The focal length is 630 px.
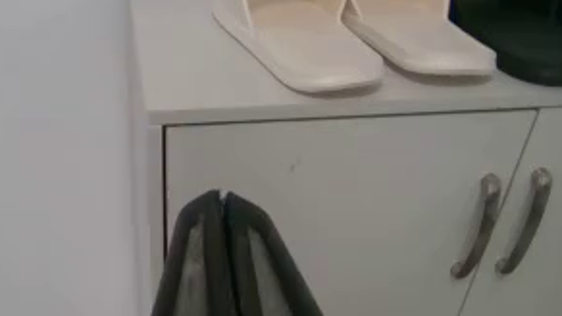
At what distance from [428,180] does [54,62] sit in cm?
34.5

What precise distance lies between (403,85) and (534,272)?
191 mm

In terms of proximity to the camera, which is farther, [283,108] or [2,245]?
[2,245]

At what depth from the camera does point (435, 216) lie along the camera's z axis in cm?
41.9

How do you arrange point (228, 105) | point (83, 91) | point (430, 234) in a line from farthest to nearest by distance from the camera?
point (83, 91), point (430, 234), point (228, 105)

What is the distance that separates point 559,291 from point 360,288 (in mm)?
160

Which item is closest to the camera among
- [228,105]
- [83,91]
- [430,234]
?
[228,105]

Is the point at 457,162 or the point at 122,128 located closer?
the point at 457,162

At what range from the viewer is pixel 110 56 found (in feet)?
1.86

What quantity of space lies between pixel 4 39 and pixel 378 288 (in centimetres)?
37.5

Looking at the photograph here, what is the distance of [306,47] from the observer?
383 millimetres

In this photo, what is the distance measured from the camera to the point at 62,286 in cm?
67.7

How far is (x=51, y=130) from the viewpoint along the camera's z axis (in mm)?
584

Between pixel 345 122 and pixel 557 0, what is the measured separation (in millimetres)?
201

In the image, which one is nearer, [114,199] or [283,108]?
[283,108]

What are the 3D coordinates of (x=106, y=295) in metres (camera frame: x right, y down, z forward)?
(-0.203, 0.158, 0.700)

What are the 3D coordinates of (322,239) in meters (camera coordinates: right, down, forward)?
(0.024, 0.051, 0.401)

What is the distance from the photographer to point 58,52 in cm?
55.3

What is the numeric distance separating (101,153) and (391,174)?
0.33 metres

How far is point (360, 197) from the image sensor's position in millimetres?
392

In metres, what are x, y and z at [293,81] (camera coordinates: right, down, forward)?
(0.005, -0.040, 0.352)

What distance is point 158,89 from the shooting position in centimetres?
33.9

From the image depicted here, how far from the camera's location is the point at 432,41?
0.40m
